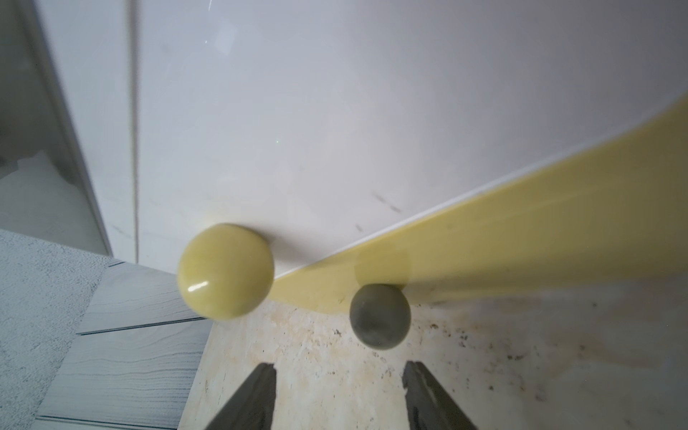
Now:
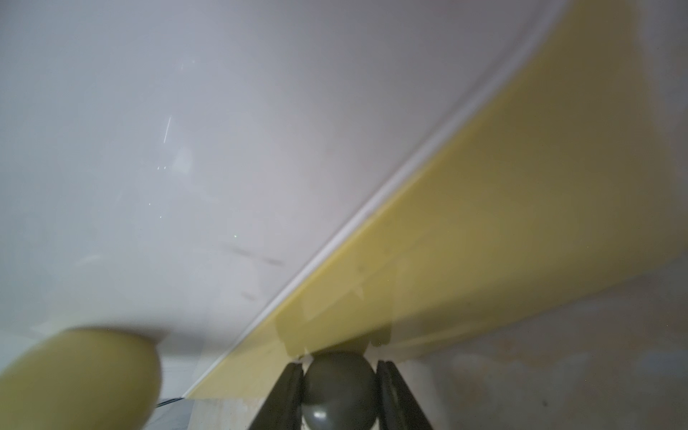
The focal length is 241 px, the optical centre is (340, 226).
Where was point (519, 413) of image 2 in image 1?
[564, 305]
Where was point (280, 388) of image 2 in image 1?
on the gripper
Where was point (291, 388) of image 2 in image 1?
on the gripper
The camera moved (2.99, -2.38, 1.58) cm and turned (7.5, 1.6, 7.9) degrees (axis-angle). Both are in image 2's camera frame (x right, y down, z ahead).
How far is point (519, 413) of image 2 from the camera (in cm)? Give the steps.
Match in image 1: (564, 305)
Lens distortion: small, but non-square pixels can throw off triangulation
Estimated depth ≈ 6.9 cm
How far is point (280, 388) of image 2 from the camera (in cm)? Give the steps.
Match in image 1: it moves with the camera, so can't triangulate
Estimated depth ≈ 7.6 cm
